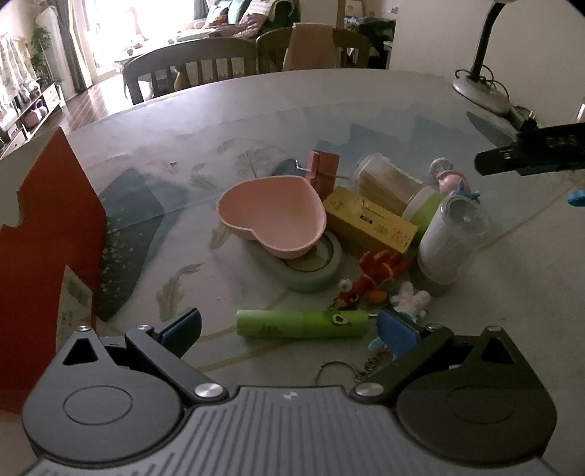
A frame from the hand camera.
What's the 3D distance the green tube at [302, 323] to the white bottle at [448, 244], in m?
Looks like 0.099 m.
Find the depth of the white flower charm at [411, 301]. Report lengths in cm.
16.6 cm.
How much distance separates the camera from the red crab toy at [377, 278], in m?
Estimated at 0.167 m.
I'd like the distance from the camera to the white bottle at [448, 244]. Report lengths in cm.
The camera is 14.3 cm from the white bottle at [448, 244].
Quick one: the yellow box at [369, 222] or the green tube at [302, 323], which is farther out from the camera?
The yellow box is the more distant one.
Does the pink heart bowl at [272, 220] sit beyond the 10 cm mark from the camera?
Yes.
